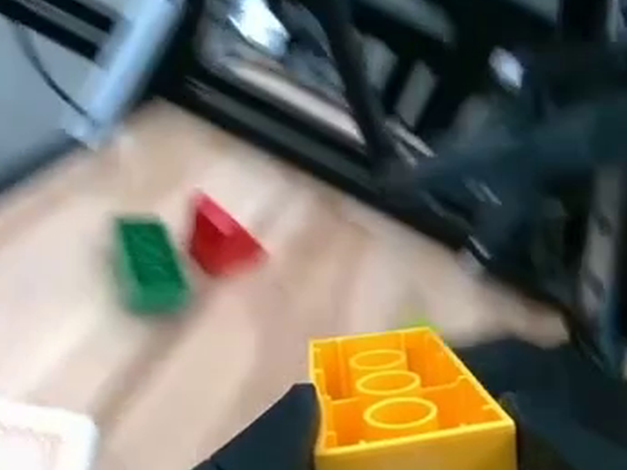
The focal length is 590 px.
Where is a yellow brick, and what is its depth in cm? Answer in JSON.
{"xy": [404, 436], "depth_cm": 9.0}
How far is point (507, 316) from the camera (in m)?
0.499
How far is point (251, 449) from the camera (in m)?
0.078
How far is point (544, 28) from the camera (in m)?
0.780
